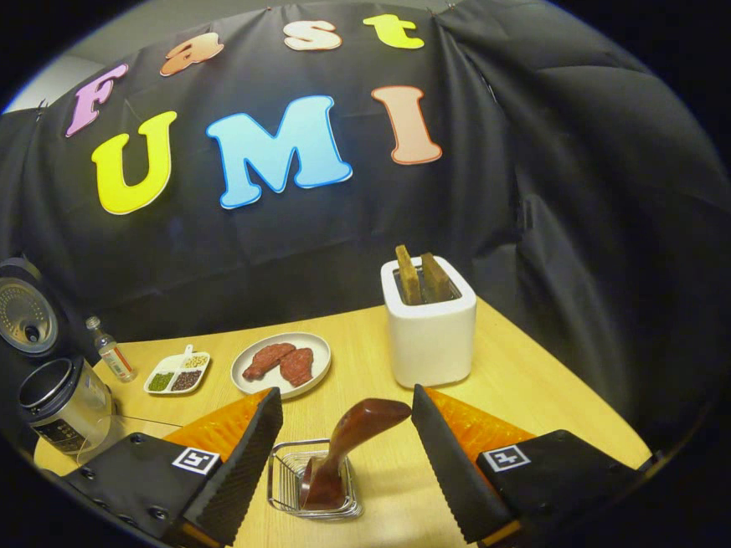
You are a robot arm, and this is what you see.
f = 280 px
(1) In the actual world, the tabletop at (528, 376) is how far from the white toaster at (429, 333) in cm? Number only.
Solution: 20.5
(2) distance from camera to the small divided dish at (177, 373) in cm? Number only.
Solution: 45.6
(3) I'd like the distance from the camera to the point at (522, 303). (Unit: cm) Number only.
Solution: 78.7
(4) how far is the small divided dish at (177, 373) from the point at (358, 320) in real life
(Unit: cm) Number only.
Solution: 46.1
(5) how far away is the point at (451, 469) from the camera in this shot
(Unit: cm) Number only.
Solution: 7.1
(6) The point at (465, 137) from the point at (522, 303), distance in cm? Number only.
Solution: 63.0
